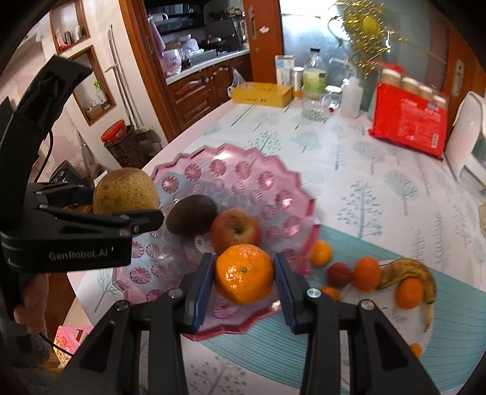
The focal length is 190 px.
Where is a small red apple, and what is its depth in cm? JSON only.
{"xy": [233, 227], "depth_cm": 21.3}
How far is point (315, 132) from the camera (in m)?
0.41
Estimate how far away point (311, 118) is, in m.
0.45
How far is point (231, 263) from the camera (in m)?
0.11
